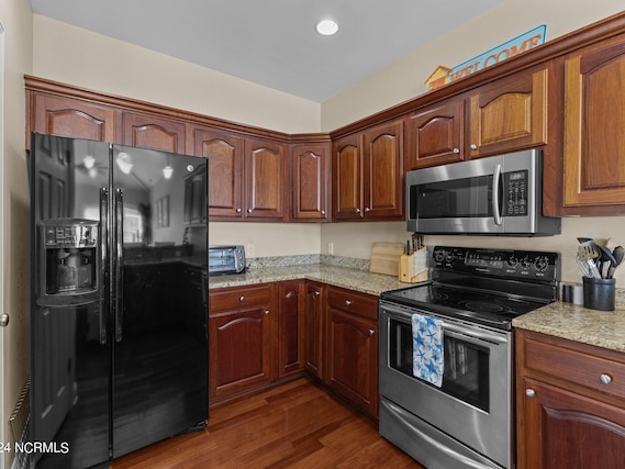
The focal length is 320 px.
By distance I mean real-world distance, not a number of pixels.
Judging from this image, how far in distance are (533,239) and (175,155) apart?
2.18m

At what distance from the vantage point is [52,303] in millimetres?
1597

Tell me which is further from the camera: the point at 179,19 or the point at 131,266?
the point at 179,19

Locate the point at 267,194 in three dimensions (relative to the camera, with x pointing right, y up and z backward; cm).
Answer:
(-40, 35, -284)

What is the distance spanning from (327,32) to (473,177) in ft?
4.85

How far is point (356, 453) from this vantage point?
1847mm

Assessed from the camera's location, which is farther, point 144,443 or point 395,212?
point 395,212

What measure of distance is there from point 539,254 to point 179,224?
2.09 metres

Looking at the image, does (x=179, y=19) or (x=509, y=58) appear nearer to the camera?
(x=509, y=58)

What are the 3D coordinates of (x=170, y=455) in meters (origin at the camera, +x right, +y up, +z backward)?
(-0.81, -1.27, -1.85)

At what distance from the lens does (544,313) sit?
4.77 feet

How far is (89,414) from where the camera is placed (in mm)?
1693

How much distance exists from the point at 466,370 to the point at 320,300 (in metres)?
1.22

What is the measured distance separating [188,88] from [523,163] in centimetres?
264

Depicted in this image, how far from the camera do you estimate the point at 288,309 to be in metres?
2.59

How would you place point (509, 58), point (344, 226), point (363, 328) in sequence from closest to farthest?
point (509, 58)
point (363, 328)
point (344, 226)

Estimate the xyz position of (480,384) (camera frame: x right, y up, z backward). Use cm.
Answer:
(80, -71, -148)

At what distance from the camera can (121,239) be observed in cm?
173

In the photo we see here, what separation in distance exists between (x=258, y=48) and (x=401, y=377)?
2580mm

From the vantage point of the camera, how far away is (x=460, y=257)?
2.12 metres

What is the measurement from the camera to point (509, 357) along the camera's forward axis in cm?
137

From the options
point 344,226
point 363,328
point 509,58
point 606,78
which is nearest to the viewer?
point 606,78

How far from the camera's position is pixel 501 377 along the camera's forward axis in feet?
4.55
